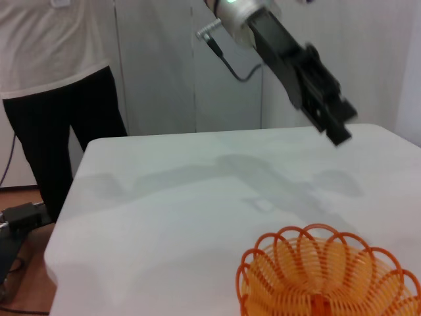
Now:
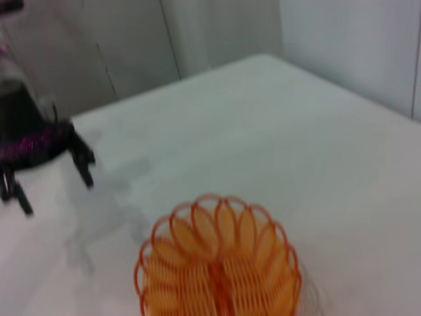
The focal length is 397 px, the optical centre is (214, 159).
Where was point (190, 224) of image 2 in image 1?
[294, 249]
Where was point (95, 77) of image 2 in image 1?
[184, 114]
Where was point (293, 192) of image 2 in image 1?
[405, 256]
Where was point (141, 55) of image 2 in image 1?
[232, 105]
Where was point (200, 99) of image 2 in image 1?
[302, 145]
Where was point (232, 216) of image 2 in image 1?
[346, 254]
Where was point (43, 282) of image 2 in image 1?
[121, 265]
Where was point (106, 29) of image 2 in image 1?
[208, 75]
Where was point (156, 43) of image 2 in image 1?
[249, 97]
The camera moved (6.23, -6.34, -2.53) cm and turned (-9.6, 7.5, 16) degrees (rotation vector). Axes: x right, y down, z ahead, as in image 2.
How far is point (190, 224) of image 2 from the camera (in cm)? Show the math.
In image 1: (294, 249)
Lens distortion: small
Without the rotation = (294, 249) rotated by (9.6, -7.5, -16) degrees = (252, 163)
Disparity in x = 252 - 190 = 62 px
Pixels from centre = 252 - 214 = 38 px
Depth = (focal length · move right - pixels from centre · move ahead) / disparity = (397 · 6.23 - 38 · (-2.53)) / 62 = (2473.31 - (-96.14)) / 62 = 2569.45 / 62 = 41.4 cm
